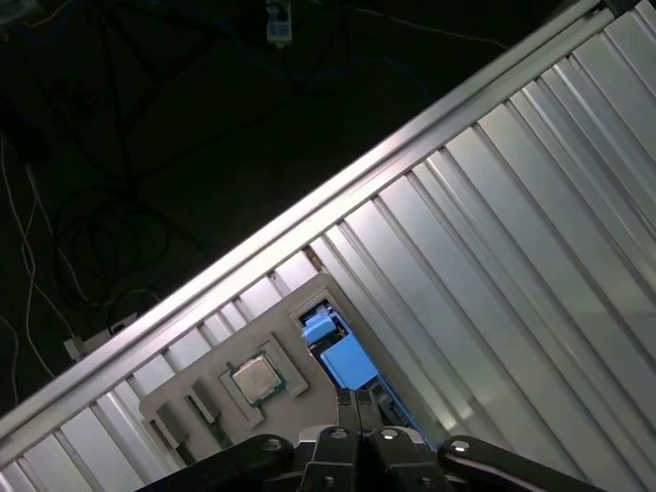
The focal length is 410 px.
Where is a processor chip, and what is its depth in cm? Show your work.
Position in the image: (256, 378)
Endpoints: (240, 391), (273, 369)
Apparent span = sqrt((273 - 240)^2 + (391 - 369)^2) = 40 px
Real span: about 3.4 cm
Depth = focal length * real span / apparent span = 410 * 3.4 / 40 = 34.9 cm
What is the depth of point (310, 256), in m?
0.379
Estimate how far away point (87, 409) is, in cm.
36.2
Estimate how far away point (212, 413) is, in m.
0.340
